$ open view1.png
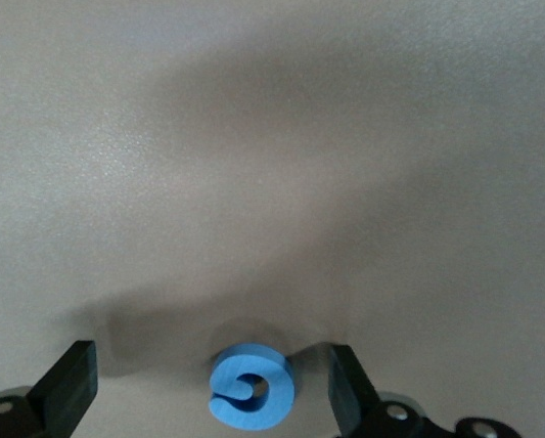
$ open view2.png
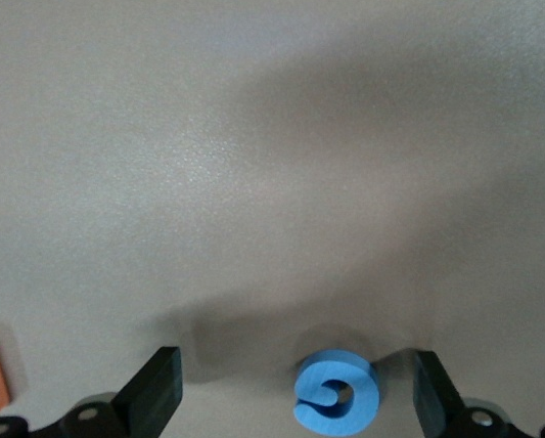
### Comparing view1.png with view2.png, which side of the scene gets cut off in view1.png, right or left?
left

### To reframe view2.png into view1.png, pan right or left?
right

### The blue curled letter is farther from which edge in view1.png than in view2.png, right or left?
right

